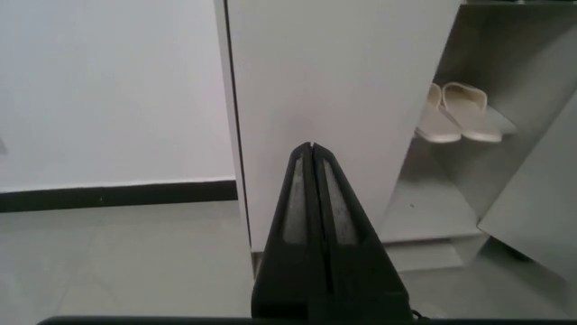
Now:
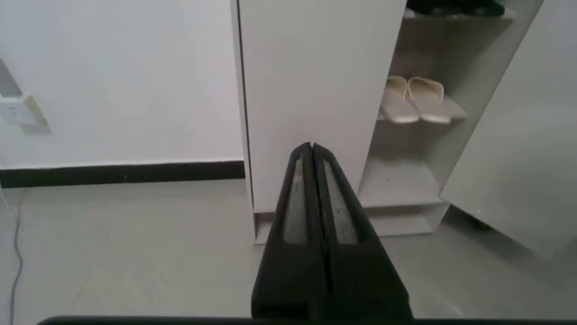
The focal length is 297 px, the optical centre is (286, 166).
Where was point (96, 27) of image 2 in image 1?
[50, 22]
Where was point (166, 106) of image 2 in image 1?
[144, 119]
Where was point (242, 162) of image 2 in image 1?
[234, 180]
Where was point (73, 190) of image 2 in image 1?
[39, 217]
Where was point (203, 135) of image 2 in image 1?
[190, 152]
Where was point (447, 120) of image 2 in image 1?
[498, 138]
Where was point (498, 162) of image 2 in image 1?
[564, 193]
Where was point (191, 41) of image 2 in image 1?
[171, 40]
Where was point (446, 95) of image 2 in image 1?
[488, 104]
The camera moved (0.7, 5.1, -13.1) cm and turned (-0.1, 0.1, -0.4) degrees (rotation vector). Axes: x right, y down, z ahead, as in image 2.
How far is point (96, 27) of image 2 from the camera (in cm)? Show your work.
Same point in image 1: (50, 22)
Lens distortion: small
With the camera's turn undone = (50, 22) rotated by (0.1, -0.1, 0.4) degrees = (50, 20)
Shift in x = 50 - 96 = -46 px
Pixels from centre = 50 - 286 = -236 px
Depth = (focal length × move right - pixels from centre × move ahead) / shift = (297 × 0.7 - (-236) × (-13.1)) / (-46) = (207.9 - 3091.6) / (-46) = -2883.7 / (-46) = 62.7 cm
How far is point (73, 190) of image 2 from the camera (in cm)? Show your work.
Same point in image 1: (39, 217)
Lens distortion: small
With the camera's turn undone = (39, 217) rotated by (0.1, -0.1, 0.4) degrees = (38, 215)
Shift in x = 38 - 73 = -35 px
Pixels from centre = 38 - 286 = -248 px
Depth = (focal length × move right - pixels from centre × move ahead) / shift = (297 × 0.7 - (-248) × (-13.1)) / (-35) = (207.9 - 3248.8) / (-35) = -3040.9 / (-35) = 86.9 cm
